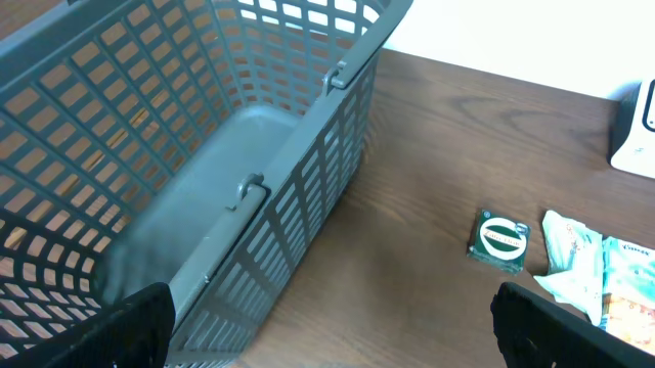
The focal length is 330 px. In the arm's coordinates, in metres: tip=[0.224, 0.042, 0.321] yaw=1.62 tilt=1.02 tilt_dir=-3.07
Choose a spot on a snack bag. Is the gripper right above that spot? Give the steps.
Snack bag: at (628, 285)
Spot straight below the gripper: below the image
Offset right in the image ≈ 0.330 m
Offset up in the image ≈ 0.083 m
Image right, in the arm's axes = (cos(yaw), sin(yaw)) = (cos(1.62), sin(1.62)) = (-0.049, 0.999)
Image up, in the arm's axes = (-sin(yaw), cos(yaw)) = (-0.999, -0.049)
Move = offset right × image right + offset up × image up = 0.330 × (-0.049, 0.999) + 0.083 × (-0.999, -0.049) = (-0.099, 0.326) m
Target = tip + move = (0.224, 0.042) + (-0.099, 0.326) = (0.125, 0.368) m
Length of the move = √((-0.099)² + 0.326²) = 0.341 m
Lined up (within 0.02 m)? 0.341 ≥ 0.02, so no
